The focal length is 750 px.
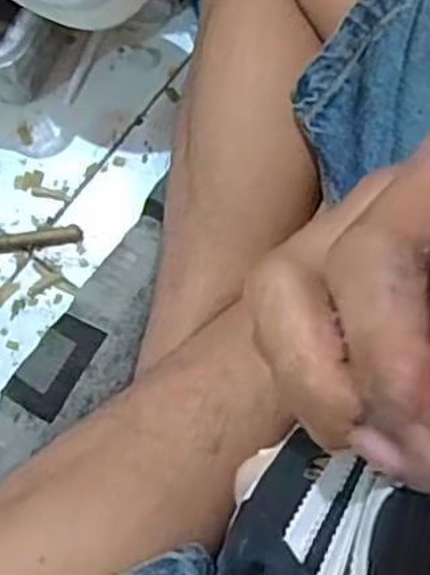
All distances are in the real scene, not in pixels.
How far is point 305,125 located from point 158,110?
7.12 inches

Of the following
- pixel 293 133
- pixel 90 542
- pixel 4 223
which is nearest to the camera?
pixel 90 542

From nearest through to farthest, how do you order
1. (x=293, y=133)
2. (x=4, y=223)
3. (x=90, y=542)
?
(x=90, y=542) → (x=293, y=133) → (x=4, y=223)

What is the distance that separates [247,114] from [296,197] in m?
0.06

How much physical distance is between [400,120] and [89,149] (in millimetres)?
253

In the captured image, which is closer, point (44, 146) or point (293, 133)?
point (293, 133)

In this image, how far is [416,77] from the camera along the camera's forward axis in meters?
0.42

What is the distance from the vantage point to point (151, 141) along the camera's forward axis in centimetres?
57.7

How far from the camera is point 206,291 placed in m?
0.46

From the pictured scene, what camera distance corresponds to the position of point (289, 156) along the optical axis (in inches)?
17.64

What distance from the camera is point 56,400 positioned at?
48.5cm

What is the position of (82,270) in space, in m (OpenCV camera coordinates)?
(-0.098, -0.014, 0.553)

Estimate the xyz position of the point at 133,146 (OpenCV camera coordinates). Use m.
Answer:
(-0.064, -0.110, 0.577)

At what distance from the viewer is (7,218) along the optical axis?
0.56 metres

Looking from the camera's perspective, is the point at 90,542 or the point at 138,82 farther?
the point at 138,82

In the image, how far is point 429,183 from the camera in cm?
16.9

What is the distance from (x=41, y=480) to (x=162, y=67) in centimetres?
34.3

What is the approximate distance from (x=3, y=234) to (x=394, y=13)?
312mm

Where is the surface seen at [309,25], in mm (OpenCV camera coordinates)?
(57, -159, 450)

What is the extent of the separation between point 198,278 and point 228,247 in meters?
0.03

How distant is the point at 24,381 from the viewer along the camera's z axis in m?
0.49

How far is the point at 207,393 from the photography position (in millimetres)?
418

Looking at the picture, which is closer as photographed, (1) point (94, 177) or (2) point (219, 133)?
(2) point (219, 133)
